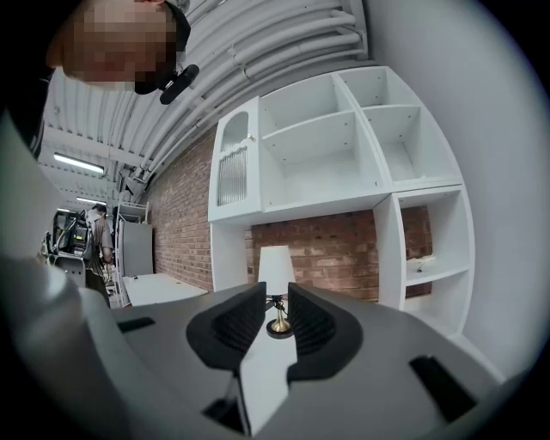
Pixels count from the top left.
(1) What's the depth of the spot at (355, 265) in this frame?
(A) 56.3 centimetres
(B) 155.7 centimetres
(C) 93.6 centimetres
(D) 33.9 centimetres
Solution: (A) 56.3 centimetres
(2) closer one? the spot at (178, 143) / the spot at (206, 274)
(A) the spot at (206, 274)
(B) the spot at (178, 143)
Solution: (A) the spot at (206, 274)
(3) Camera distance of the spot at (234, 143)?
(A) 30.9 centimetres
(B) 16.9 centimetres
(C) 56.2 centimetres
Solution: (C) 56.2 centimetres
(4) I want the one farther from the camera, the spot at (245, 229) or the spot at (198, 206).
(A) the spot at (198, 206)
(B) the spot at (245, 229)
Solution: (A) the spot at (198, 206)
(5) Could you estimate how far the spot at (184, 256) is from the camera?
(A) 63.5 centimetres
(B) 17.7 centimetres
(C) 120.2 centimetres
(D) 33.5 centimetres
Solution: (C) 120.2 centimetres
